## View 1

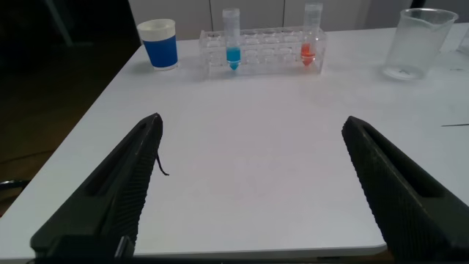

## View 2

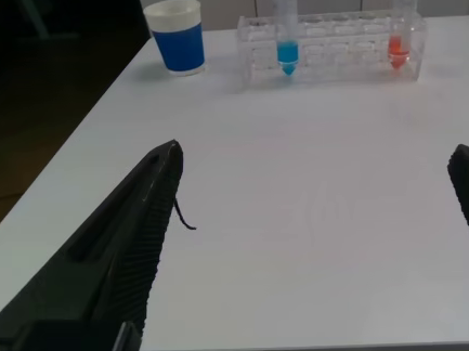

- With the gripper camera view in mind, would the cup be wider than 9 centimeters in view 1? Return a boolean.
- False
